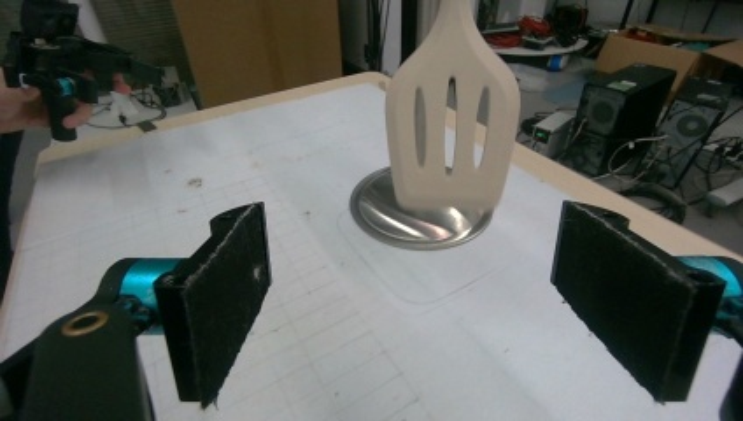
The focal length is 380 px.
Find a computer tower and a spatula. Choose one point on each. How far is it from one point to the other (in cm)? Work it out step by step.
Computer tower: at (622, 97), depth ~ 131.5 cm
Spatula: at (454, 62), depth ~ 20.6 cm
Gap in the image plane ~ 88.6 cm
Depth gap = 131.5 - 20.6 = 110.9 cm
Straight-line distance = sqrt(gap in the image plane**2 + depth gap**2) = sqrt(88.6**2 + 110.9**2) = 141.9 cm
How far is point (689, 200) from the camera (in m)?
1.394
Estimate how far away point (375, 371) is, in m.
0.253
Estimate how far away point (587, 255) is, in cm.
8.6
